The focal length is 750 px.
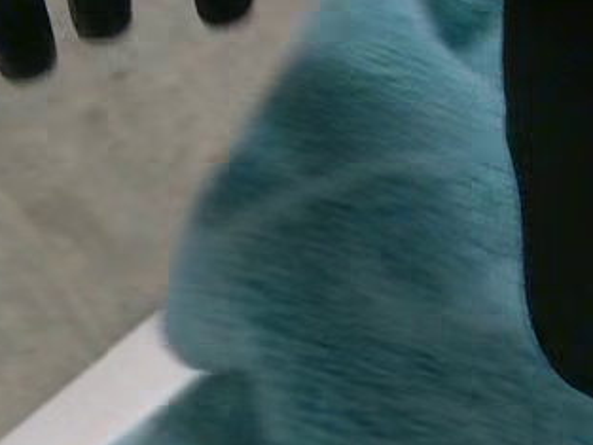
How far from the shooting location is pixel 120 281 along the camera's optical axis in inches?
22.22

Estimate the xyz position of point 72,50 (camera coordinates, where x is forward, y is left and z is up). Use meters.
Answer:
(0.566, 0.172, 0.133)

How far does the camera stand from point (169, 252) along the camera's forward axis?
23.17 inches

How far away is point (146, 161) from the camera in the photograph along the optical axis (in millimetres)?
588

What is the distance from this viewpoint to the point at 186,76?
616 mm

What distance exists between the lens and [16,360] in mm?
515

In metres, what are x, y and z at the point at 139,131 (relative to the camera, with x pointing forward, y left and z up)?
(0.588, 0.126, 0.072)

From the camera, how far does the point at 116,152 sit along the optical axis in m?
0.57

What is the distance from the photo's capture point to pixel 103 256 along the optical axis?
559mm

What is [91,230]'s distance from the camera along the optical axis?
557 mm

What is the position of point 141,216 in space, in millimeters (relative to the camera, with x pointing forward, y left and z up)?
(579, 123, 4)

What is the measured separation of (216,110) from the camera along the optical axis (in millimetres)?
627
